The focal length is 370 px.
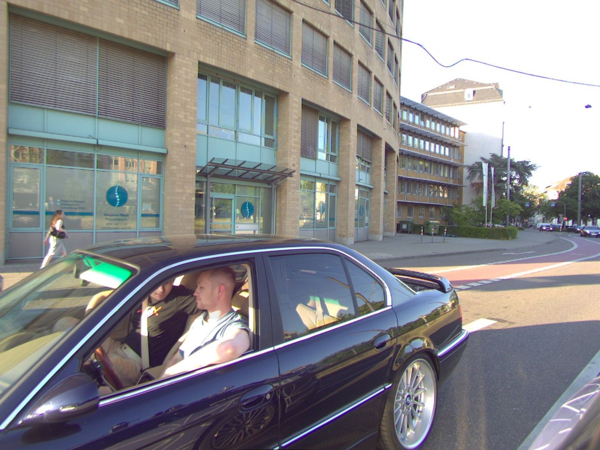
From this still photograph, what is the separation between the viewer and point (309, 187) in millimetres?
22850

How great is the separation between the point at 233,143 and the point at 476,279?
1003cm

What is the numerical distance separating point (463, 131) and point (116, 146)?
6131cm

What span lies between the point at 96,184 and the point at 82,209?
87cm

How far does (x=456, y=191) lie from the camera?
60479 mm

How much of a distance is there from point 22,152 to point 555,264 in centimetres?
1993

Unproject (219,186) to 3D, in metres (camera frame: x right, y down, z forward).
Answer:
(-3.54, -1.63, 16.13)

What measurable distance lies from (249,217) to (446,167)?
4824 centimetres

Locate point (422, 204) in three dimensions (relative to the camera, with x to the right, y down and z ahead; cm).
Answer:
(1688, -280, 5304)

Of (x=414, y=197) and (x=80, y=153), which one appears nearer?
(x=80, y=153)

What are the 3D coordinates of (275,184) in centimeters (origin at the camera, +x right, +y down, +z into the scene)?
(-112, -178, 1680)

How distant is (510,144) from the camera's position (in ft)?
169

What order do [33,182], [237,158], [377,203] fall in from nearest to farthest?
[33,182]
[237,158]
[377,203]

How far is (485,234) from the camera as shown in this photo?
117 ft

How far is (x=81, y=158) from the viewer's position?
517 inches

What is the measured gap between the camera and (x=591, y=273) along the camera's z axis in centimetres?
1237

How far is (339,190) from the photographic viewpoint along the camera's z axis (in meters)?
21.3

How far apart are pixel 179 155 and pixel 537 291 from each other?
10.9 m

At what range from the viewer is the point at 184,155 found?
1278 cm

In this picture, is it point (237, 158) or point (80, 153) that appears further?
point (237, 158)

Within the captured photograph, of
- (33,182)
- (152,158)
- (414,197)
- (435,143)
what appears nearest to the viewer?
(33,182)

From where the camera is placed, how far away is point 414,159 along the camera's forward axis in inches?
2004

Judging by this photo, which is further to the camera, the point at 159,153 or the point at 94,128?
the point at 159,153
